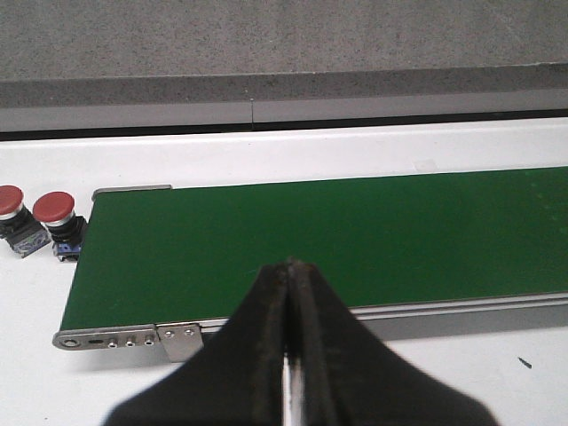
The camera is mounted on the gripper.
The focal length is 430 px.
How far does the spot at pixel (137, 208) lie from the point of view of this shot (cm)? ~42.7 cm
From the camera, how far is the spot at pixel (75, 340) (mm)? ~344 mm
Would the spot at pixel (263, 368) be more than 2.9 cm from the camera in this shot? Yes
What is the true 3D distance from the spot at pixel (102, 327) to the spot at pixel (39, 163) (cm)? ~30.8 cm
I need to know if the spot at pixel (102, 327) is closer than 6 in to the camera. No
